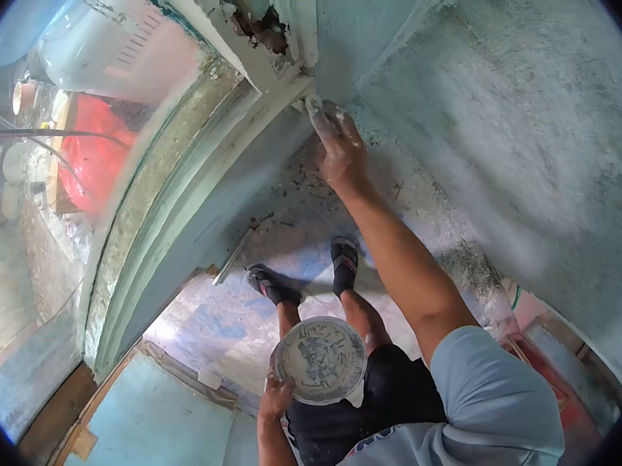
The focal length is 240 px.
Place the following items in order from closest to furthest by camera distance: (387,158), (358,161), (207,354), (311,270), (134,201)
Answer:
(134,201), (358,161), (387,158), (311,270), (207,354)

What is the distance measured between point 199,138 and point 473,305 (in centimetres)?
146.2

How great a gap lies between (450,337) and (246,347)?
1.20 m

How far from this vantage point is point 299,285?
105.9 cm

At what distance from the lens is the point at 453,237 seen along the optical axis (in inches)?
38.43

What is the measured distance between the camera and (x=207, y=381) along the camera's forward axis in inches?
47.19

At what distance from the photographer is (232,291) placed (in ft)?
3.58

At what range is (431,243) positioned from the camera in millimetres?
1004

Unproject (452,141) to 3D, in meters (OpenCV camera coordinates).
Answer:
(0.376, -0.238, 0.515)

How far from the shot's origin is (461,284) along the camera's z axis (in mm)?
1047

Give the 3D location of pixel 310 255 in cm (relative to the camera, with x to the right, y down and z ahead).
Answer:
(-0.3, 9.7, 103.5)

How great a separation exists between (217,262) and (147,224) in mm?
828

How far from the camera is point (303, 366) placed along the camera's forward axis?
0.49m

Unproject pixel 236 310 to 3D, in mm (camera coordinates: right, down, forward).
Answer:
(-376, 394, 1125)

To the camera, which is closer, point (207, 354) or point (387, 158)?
point (387, 158)

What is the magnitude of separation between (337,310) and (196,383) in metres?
1.04

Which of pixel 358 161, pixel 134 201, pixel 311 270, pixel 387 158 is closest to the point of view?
pixel 134 201

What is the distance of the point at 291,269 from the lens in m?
1.05

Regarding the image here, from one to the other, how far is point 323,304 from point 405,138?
813mm

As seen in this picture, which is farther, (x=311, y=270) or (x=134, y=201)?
(x=311, y=270)

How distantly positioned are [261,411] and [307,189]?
0.79m

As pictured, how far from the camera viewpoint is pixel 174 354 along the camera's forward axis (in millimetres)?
1210
